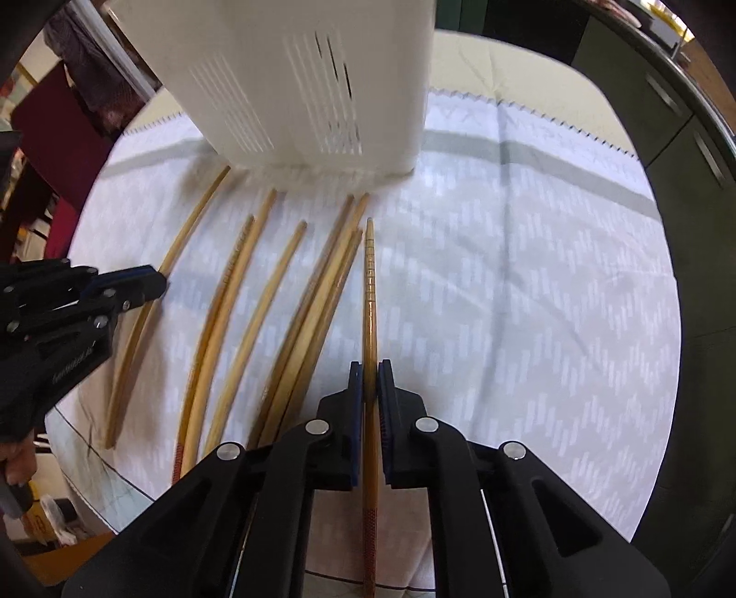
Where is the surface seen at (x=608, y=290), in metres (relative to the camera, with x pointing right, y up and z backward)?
(0.152, 0.008, -0.129)

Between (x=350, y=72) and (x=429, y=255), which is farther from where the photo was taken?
(x=429, y=255)

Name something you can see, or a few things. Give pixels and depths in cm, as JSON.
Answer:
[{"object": "white slotted holder", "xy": [294, 87], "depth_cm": 9.6}, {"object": "patterned tablecloth", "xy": [529, 299], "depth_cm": 13.4}]

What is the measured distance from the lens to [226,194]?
6.58 inches

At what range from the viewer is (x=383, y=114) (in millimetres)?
108

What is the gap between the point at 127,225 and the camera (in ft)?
0.580

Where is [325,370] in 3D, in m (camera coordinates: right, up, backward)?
(-0.020, -0.033, -0.136)

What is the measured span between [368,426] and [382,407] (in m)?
0.034

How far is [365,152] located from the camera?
13.9 cm

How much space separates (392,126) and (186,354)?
16.9 centimetres

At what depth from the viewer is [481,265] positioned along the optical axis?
140 mm

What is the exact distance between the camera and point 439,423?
78mm

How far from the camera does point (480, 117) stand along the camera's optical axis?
163 mm

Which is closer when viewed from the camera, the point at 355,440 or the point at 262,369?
the point at 355,440

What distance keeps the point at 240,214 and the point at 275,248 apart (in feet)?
0.128

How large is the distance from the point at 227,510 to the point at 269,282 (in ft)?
0.392

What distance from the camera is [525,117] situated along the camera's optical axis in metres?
0.162

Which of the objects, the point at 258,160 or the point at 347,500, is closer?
the point at 347,500
